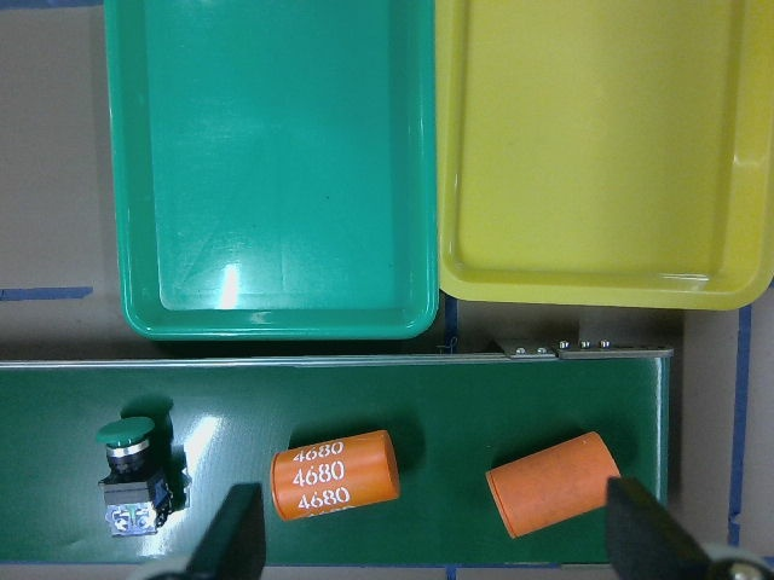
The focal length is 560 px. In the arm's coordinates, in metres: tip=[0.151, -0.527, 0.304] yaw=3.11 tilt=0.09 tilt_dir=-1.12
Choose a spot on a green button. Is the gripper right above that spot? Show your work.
Green button: at (127, 431)
Spot straight below the gripper: (422, 361)
Error right in the image ≈ -0.210 m
Error up in the image ≈ -0.046 m
Image right, in the arm's axes = (cos(yaw), sin(yaw)) = (cos(3.11), sin(3.11)) = (-1.000, 0.032)
Image up, in the arm's axes = (-sin(yaw), cos(yaw)) = (-0.032, -1.000)
Move = error right * image right + error up * image up = -0.210 * (-1.000, 0.032) + (-0.046) * (-0.032, -1.000) = (0.211, 0.039) m
Goal = tip + move = (0.151, -0.527) + (0.211, 0.039) = (0.362, -0.488) m
Distance to move = sqrt(0.211^2 + 0.039^2) = 0.215 m
Lined up (within 0.02 m)? 0.215 >= 0.02, so no
